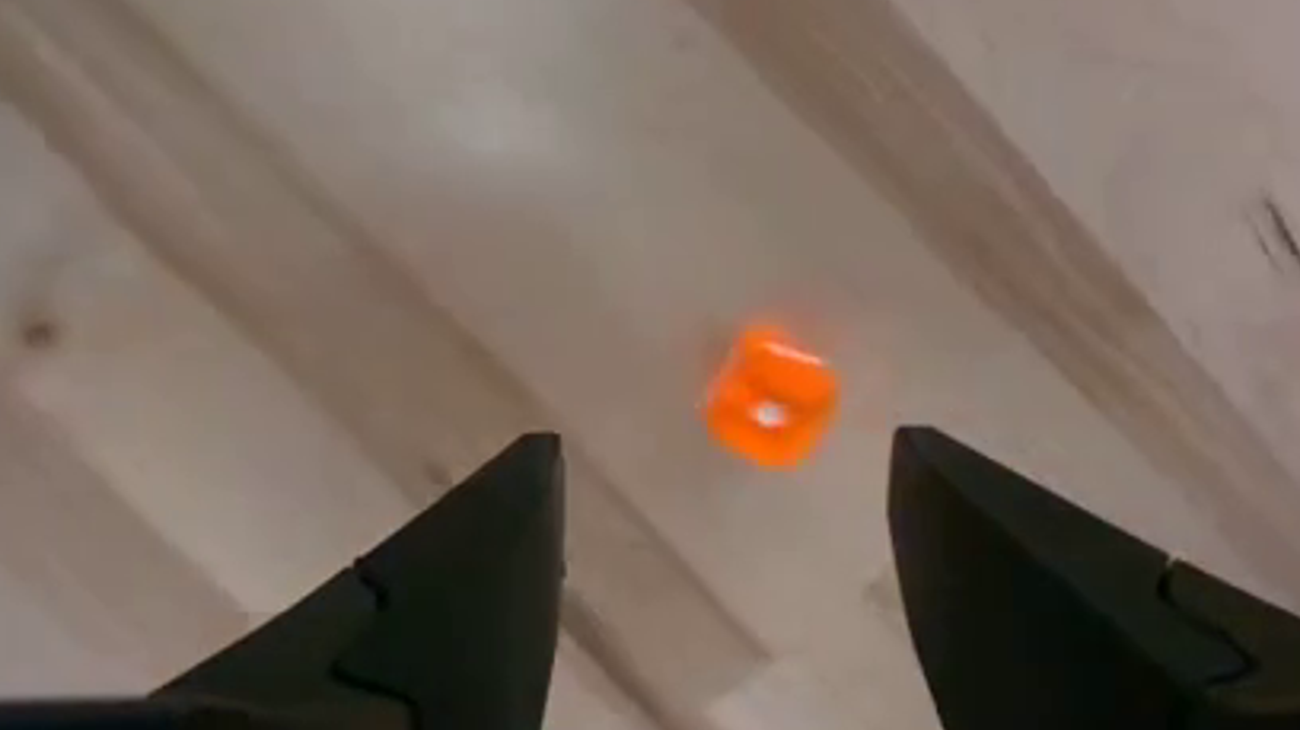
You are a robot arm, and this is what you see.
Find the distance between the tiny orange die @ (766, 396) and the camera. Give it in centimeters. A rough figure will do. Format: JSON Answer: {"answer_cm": 15}
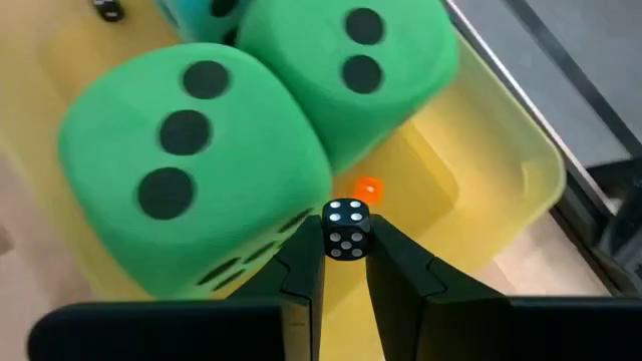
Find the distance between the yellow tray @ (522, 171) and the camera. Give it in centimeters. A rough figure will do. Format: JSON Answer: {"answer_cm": 22}
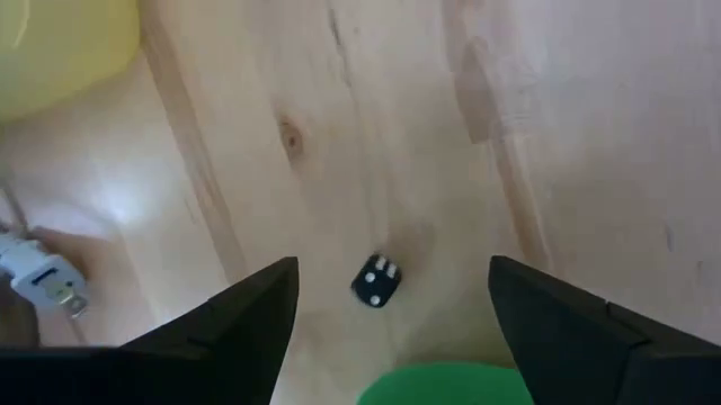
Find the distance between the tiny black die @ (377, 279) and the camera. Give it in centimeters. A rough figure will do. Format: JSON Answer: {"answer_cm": 12}
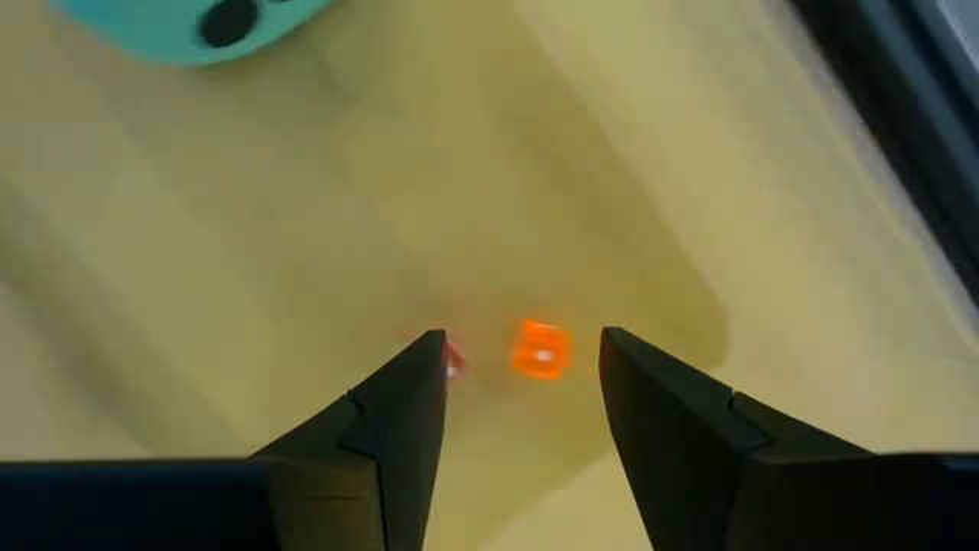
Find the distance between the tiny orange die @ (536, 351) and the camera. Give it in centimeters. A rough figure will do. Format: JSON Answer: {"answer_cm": 16}
